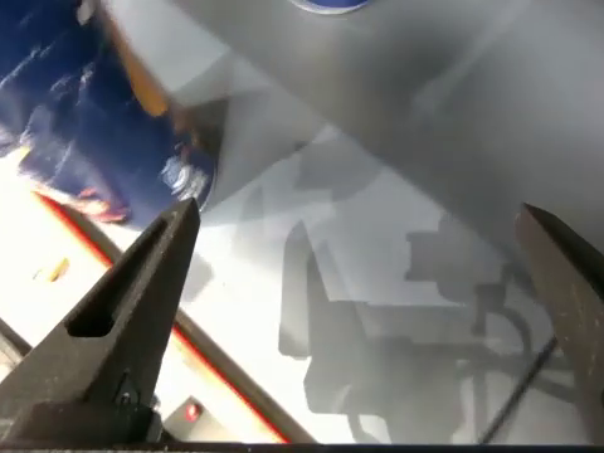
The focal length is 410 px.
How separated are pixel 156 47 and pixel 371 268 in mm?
185

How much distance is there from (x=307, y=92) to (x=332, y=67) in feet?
0.07

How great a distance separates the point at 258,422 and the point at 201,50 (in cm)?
20.7

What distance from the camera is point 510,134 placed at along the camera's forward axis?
0.678ft

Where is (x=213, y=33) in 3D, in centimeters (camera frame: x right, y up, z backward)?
(-5.3, 11.7, -25.3)

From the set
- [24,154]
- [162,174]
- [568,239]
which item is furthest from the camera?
[162,174]

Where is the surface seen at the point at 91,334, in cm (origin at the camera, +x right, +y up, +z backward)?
(-3.9, -2.0, -8.0)

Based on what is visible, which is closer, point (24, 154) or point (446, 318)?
point (24, 154)

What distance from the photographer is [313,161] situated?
21.8cm

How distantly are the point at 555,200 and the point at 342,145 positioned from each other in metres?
0.11

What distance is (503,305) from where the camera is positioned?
18.6 cm

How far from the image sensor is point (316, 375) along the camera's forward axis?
19.2cm

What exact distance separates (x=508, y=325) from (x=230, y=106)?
183 mm

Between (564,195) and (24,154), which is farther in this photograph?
(564,195)

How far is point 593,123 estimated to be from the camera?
20.2 cm

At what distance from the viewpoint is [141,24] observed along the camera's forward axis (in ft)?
0.85

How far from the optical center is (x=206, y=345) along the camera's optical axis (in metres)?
0.21

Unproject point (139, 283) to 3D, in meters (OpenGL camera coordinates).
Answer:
(-0.033, -0.012, -0.086)

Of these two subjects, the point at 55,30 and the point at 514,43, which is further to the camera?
the point at 514,43

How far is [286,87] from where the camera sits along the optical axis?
0.766 ft

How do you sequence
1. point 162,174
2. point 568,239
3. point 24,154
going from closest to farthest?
point 568,239
point 24,154
point 162,174

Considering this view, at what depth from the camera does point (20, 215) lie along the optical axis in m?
0.24

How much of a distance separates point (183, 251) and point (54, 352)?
41 millimetres
